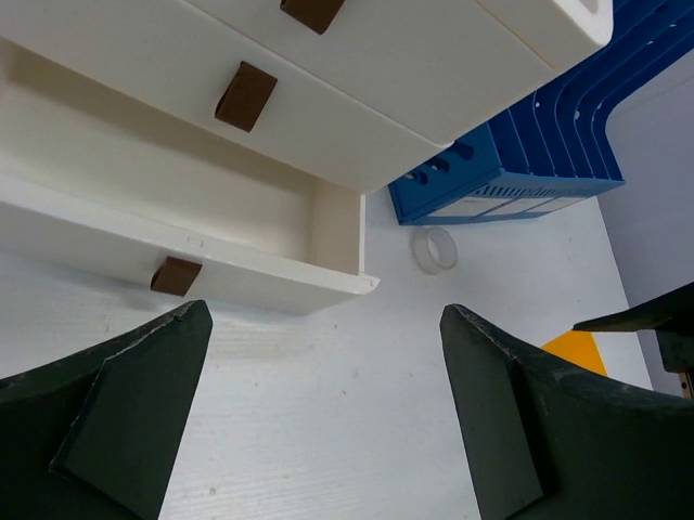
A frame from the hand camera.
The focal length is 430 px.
The bottom drawer at [114, 186] is located 0.22 m from the end effector's fingertips.
The gap from the gripper tips to the brown drawer handle at [242, 103] is around 0.13 m.
The distance from the camera to the blue rack at [540, 157] is 0.43 m.
The arm's lateral step to align the jaws with the blue rack at [540, 157] is 0.21 m right.
